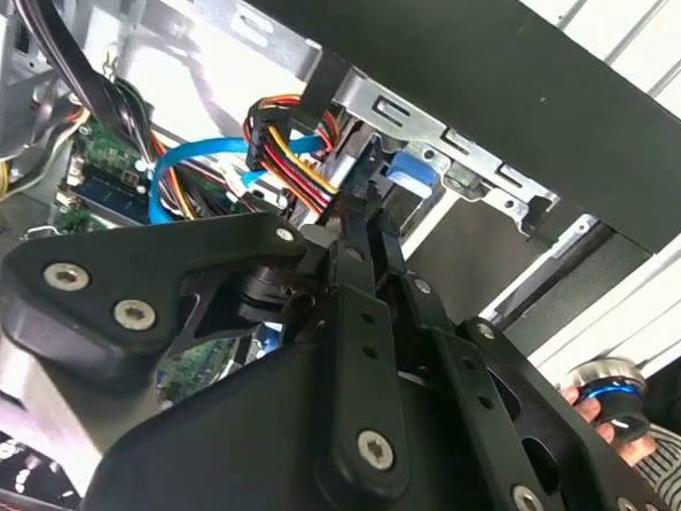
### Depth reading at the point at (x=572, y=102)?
5.1 inches.

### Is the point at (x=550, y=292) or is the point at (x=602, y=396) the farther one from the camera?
The point at (x=602, y=396).

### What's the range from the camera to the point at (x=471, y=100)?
5.1 inches.

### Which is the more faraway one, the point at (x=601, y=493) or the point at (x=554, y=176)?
The point at (x=554, y=176).

